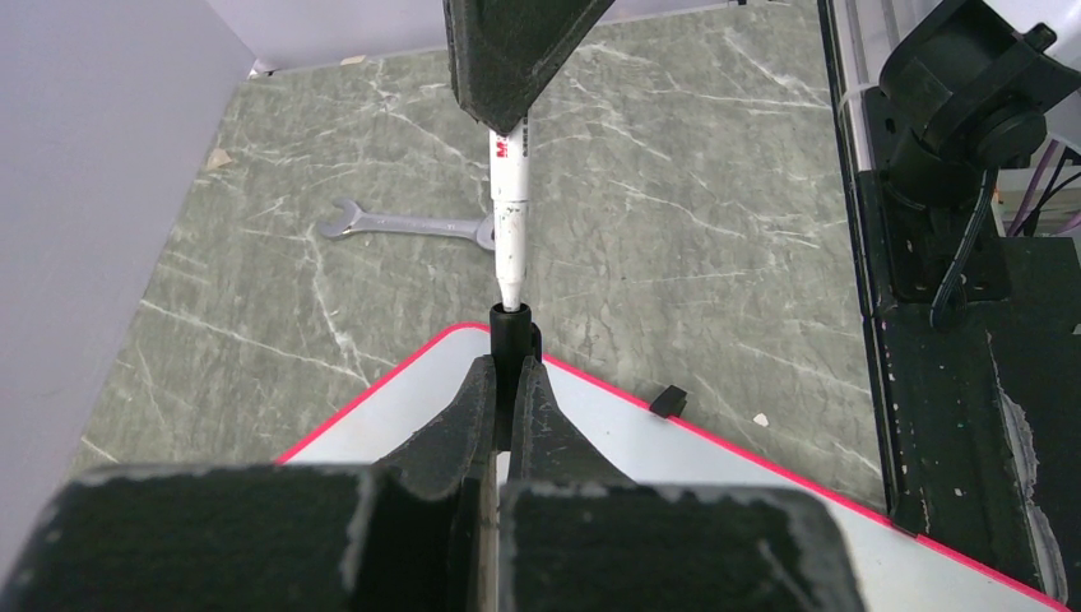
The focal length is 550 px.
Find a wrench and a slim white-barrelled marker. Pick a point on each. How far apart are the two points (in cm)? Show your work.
Wrench: pixel (358, 222), depth: about 55.9 cm
Slim white-barrelled marker: pixel (507, 156), depth: about 12.6 cm
Offset across the image: about 18.4 cm
Depth offset = 55.9 - 12.6 = 43.3 cm
Distance = sqrt(offset across the image^2 + depth offset^2) = sqrt(18.4^2 + 43.3^2) = 47.0 cm
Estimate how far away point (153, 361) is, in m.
0.56
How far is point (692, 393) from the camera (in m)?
0.41
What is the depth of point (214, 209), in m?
0.63
